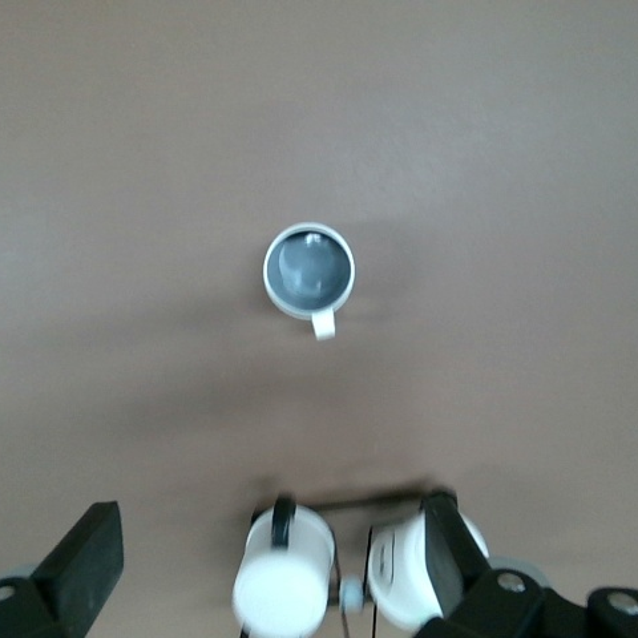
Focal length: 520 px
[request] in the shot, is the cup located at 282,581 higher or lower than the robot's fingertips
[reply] lower
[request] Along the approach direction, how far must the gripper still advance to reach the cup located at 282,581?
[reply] 11.2 inches
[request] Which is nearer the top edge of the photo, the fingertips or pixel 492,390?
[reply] pixel 492,390
